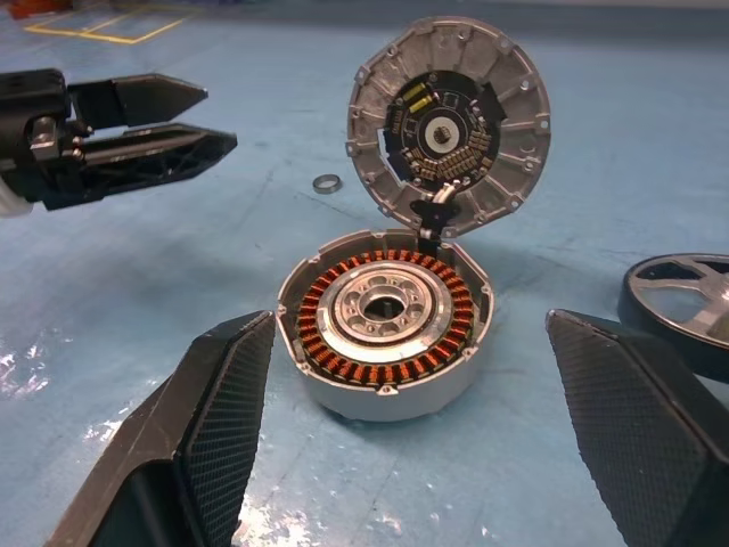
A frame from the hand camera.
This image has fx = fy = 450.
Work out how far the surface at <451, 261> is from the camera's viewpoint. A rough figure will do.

Estimated at 22 centimeters.

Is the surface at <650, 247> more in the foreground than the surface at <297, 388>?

no

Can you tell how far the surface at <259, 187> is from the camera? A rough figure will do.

Somewhere near 33 centimeters.

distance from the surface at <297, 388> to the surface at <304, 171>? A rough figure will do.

About 19 centimeters apart.

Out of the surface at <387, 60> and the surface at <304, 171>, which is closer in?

The surface at <387, 60> is the nearer one.

